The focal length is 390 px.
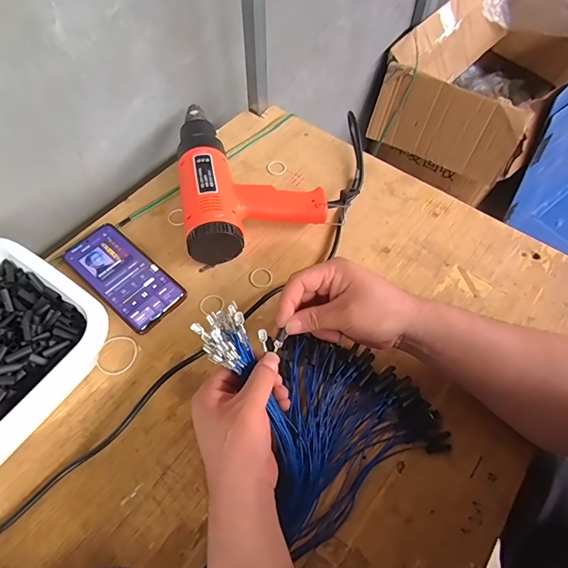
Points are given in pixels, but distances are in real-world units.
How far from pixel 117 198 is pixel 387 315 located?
1.625 feet

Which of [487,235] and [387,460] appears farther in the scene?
[487,235]

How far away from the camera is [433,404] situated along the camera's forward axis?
1.377 feet

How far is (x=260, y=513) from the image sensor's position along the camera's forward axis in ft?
1.053

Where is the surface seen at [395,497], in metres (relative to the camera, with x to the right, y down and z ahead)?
(0.110, 0.210, 0.385)

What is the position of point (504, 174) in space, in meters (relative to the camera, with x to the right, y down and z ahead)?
(0.679, -0.336, 1.202)

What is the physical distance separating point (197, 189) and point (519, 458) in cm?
46.8

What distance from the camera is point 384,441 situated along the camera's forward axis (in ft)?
1.349

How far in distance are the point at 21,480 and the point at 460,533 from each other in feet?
1.414

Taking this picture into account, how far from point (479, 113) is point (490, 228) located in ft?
2.438

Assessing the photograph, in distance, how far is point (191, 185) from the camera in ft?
1.647

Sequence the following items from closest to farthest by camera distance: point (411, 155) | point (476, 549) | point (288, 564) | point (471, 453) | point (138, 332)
1. point (288, 564)
2. point (476, 549)
3. point (471, 453)
4. point (138, 332)
5. point (411, 155)

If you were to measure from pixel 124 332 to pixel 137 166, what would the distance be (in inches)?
12.39

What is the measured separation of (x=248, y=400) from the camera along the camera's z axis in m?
0.333

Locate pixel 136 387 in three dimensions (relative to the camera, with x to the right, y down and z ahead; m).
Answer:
(-0.165, 0.116, 0.438)

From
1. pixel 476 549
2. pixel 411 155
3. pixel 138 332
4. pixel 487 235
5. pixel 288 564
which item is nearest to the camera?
pixel 288 564

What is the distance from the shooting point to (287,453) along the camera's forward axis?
36.9 centimetres

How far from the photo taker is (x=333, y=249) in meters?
0.538

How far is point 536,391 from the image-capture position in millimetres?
363

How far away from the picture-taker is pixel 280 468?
1.200 feet

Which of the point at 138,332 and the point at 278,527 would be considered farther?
the point at 138,332

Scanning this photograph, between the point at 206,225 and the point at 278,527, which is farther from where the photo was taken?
the point at 206,225

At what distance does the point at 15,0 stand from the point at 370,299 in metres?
0.478
